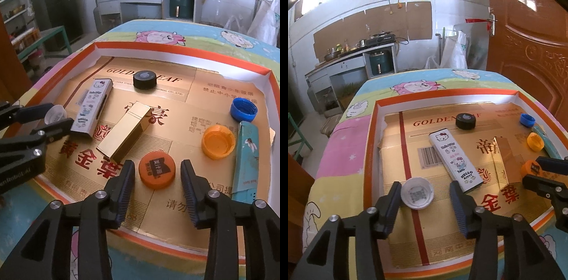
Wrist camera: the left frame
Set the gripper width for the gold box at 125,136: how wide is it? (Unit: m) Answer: 0.02
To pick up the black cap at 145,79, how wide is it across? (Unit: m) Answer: 0.03
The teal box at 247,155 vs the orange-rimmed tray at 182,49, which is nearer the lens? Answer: teal box
